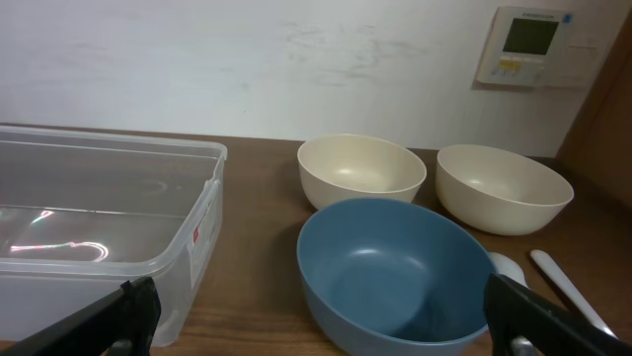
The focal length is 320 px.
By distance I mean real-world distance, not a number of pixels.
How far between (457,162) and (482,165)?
0.04 m

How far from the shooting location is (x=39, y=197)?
37.1cm

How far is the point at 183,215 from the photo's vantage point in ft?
1.26

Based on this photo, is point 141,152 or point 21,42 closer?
point 141,152

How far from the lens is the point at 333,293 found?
30.4 centimetres

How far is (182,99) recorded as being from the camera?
23.06 inches

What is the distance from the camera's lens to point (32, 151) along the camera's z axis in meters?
0.34

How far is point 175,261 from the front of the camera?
0.21m

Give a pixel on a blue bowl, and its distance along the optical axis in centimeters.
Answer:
(396, 272), 32.7 centimeters

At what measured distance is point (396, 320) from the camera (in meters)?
0.28

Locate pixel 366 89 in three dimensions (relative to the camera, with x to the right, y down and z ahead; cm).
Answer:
(10.0, -16.2, 59.5)

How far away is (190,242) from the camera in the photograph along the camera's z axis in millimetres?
239

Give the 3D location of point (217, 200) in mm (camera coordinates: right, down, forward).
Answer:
(-96, 24, 323)

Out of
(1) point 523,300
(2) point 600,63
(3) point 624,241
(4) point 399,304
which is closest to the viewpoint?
(1) point 523,300

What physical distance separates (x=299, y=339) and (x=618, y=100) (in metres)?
0.69

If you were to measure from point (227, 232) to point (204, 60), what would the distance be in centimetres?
33.6

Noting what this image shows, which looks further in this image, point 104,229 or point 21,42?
point 21,42

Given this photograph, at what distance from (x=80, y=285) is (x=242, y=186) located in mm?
275
